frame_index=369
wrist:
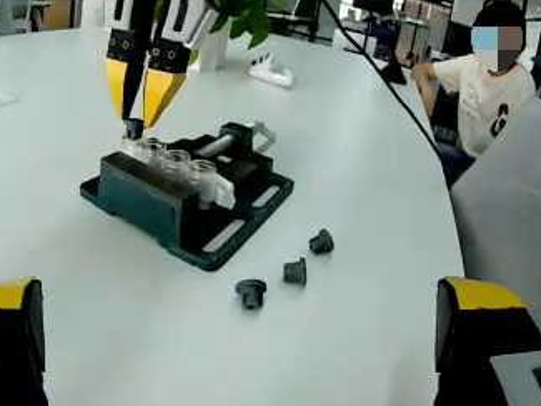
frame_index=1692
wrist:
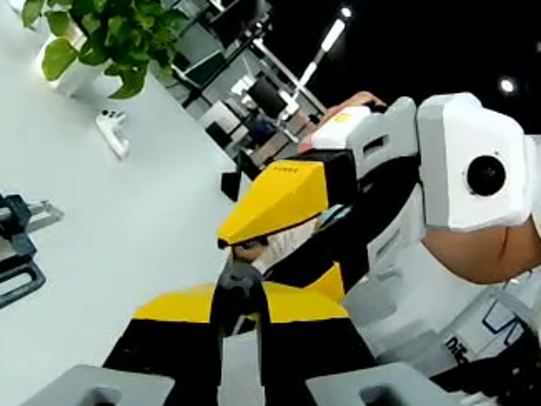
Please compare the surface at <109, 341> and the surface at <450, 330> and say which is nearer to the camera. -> the surface at <109, 341>
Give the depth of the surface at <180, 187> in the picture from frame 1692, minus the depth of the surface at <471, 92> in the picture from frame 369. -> -201 mm
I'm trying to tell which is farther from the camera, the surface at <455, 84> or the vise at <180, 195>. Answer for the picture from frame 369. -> the surface at <455, 84>
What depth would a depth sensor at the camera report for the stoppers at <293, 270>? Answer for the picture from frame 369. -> about 231 mm
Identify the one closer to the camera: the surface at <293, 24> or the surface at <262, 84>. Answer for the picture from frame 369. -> the surface at <262, 84>
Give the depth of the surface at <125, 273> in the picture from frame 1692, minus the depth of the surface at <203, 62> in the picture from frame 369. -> -263 mm
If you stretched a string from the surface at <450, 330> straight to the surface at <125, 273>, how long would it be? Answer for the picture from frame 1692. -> about 1784 mm
